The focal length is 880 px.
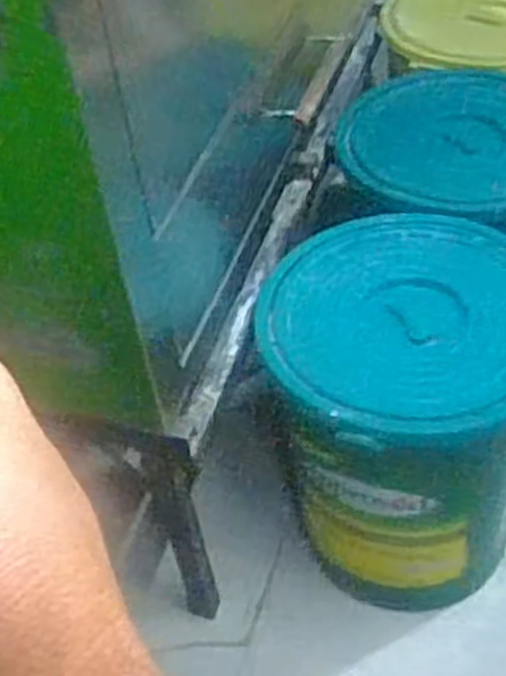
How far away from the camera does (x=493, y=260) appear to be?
4.364ft

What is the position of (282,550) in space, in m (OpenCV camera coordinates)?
(0.054, 0.385, 1.592)

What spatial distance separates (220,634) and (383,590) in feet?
0.93

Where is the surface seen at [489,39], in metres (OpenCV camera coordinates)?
(0.479, -0.604, 1.781)

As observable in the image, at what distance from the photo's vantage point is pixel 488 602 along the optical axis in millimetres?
1528

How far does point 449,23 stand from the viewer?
182.7cm

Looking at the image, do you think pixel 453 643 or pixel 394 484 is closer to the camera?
pixel 394 484

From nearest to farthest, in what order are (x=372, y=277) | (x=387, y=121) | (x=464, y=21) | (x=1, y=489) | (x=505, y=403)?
(x=1, y=489)
(x=505, y=403)
(x=372, y=277)
(x=387, y=121)
(x=464, y=21)

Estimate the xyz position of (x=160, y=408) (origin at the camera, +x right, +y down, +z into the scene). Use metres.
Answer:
(-0.122, 0.094, 1.178)

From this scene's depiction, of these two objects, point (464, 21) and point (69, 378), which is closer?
point (69, 378)

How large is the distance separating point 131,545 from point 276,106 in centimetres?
76.7

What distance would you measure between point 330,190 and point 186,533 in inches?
25.61

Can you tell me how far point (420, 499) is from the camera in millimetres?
1255

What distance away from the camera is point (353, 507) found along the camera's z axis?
4.246 feet

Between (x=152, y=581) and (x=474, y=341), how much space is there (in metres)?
0.69

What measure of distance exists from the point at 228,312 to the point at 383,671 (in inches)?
26.15

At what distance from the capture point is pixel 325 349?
1.20 meters

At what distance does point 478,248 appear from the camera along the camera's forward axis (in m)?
1.35

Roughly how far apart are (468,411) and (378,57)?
102.7cm

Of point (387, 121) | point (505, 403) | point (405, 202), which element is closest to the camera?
point (505, 403)

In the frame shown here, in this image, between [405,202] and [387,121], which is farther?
[387,121]

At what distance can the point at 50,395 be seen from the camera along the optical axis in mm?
1156

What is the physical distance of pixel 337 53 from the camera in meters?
1.47
